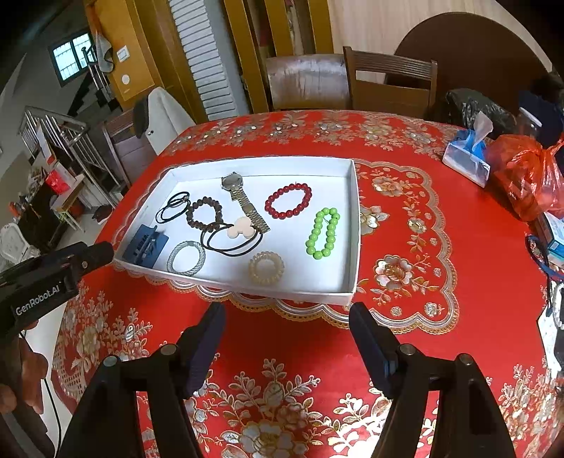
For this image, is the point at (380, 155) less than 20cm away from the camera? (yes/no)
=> No.
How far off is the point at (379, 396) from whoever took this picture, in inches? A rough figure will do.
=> Measured from the camera, the point at (379, 396) is 6in away.
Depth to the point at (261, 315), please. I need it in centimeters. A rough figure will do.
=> The point at (261, 315) sits 22cm from the camera.
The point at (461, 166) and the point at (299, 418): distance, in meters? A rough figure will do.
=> Straight-line distance, the point at (461, 166) to the point at (299, 418): 0.47m.
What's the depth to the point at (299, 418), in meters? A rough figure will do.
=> The estimated depth of the point at (299, 418) from the camera is 0.16m.
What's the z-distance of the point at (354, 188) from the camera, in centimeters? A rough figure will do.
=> The distance from the camera to the point at (354, 188) is 27cm.
